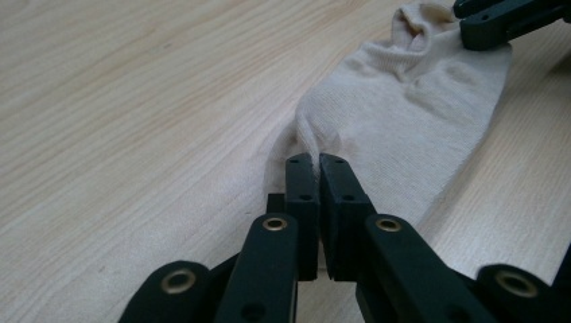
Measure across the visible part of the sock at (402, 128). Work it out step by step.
Actual size ≈ 8.3 cm
Edge pixels: (327, 77), (461, 168)
Apparent size = √((461 - 327)² + (168 - 77)²) = 162 px
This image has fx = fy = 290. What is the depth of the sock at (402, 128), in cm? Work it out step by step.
Depth = focal length × actual size / apparent size = 290 × 8.3 / 162 = 14.9 cm
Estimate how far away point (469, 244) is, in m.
0.135
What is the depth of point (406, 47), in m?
0.173
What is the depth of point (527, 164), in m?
0.160
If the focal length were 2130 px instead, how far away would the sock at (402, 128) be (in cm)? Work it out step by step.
Depth = focal length × actual size / apparent size = 2130 × 8.3 / 162 = 109.1 cm
